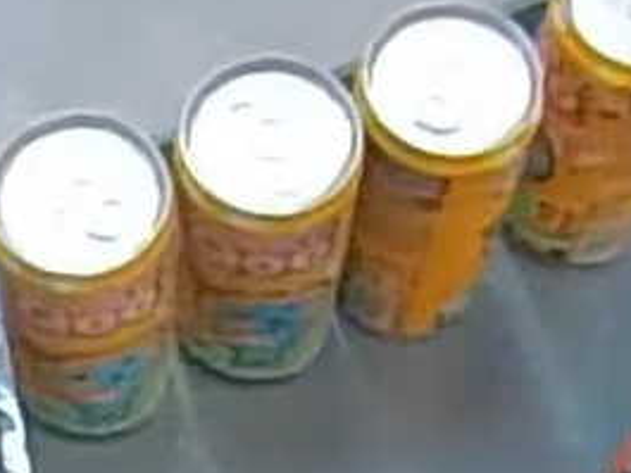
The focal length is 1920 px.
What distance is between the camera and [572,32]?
1.961 feet

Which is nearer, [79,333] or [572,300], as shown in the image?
[79,333]

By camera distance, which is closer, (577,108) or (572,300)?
(577,108)

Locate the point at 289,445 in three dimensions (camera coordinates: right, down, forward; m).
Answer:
(-0.010, 0.076, 0.695)

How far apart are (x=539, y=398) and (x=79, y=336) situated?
185 mm

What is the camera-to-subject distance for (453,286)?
0.661 m

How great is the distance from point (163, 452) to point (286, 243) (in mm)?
147

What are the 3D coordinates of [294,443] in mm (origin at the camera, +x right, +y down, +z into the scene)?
(-8, 75, 696)

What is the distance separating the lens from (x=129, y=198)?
1.836ft

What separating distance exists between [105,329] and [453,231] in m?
0.120

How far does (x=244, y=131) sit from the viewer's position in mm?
579

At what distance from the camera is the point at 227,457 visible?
692 mm

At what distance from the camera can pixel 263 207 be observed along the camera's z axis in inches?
22.34

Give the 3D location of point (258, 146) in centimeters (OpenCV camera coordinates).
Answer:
(-1.7, -2.7, 57.7)

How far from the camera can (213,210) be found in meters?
0.564

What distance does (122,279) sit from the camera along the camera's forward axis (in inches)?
21.97

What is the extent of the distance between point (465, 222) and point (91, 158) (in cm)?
12.8

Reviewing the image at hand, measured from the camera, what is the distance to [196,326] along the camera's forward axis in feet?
2.101

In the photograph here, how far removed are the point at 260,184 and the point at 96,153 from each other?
4.9cm

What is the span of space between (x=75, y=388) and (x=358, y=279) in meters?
0.107
